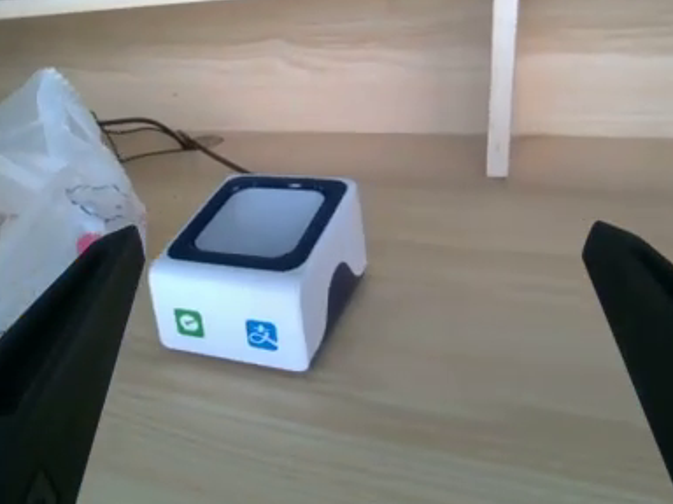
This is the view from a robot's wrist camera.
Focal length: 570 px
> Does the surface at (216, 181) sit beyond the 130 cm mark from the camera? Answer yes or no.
No
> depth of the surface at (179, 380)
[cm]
30.6 cm
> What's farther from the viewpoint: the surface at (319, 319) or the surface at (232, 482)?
The surface at (319, 319)
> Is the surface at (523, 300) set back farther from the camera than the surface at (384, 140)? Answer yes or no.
No
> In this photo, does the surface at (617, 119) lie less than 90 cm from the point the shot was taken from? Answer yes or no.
Yes
